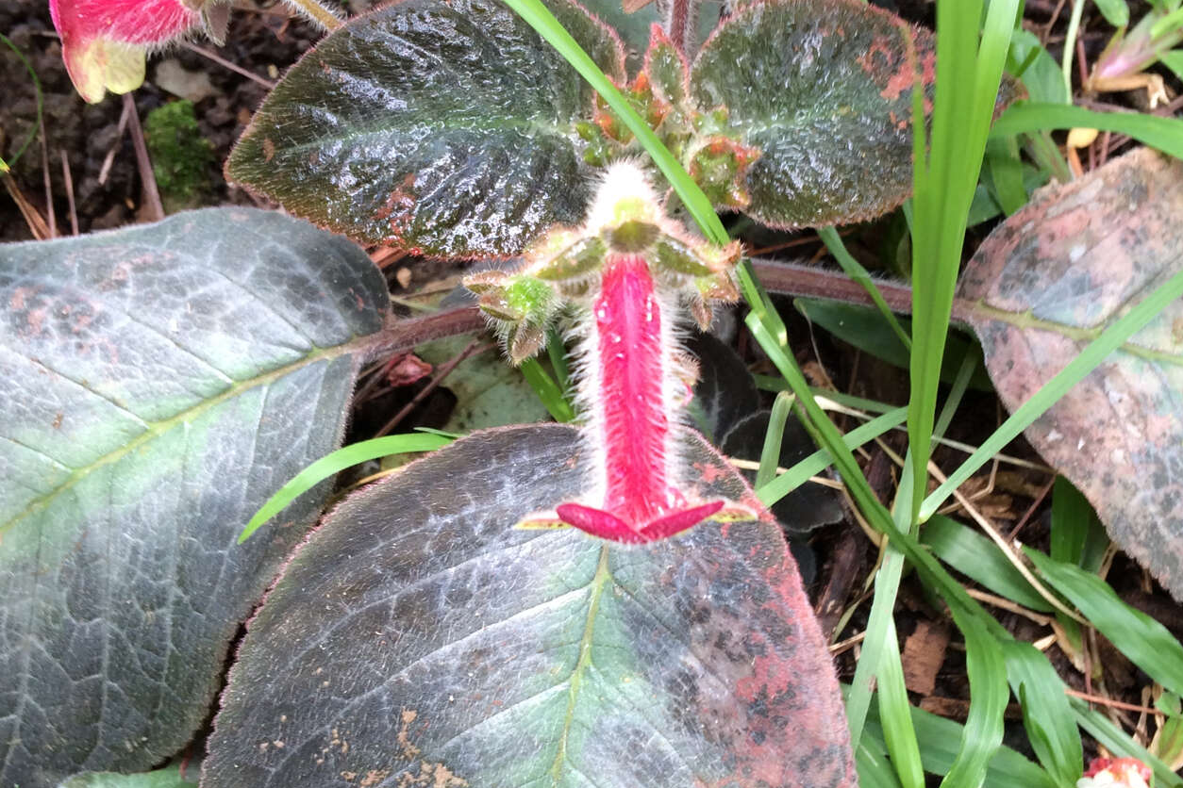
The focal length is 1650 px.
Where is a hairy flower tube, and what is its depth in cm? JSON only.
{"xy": [621, 352], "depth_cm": 15.3}
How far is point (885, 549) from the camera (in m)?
0.196
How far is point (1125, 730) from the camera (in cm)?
19.8
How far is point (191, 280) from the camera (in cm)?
18.3
